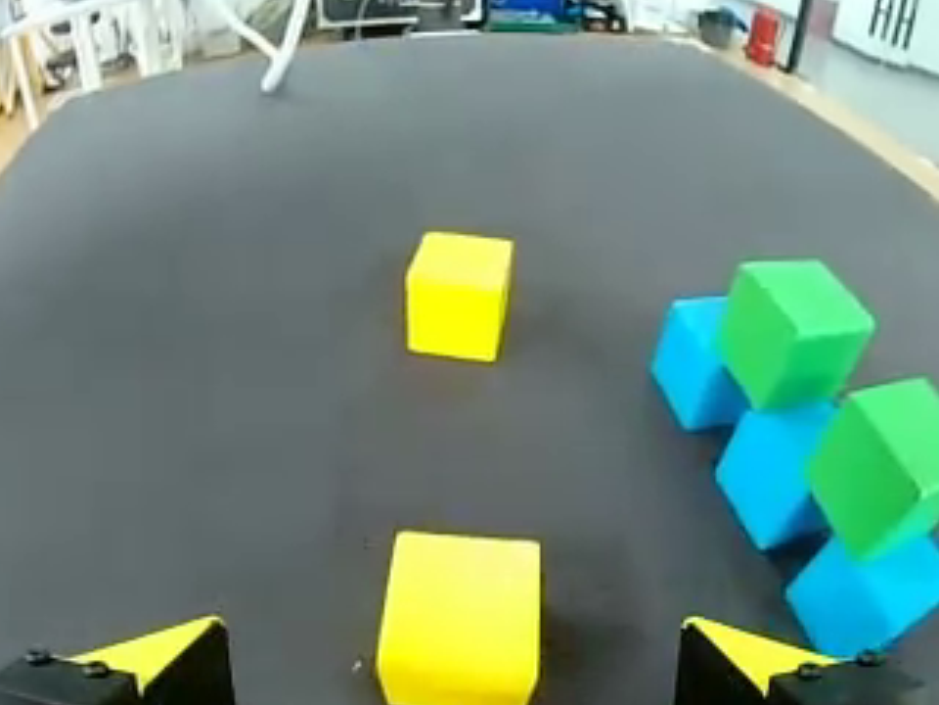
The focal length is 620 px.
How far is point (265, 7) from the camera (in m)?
3.088
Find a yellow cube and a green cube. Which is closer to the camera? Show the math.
Yellow cube: pixel (462, 624), depth ~ 11.1 cm
Green cube: pixel (793, 336), depth ~ 13.6 cm
Compare the depths: 11.1 < 13.6
Closer to the camera: yellow cube
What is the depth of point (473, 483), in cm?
17.1
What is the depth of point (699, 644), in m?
0.095
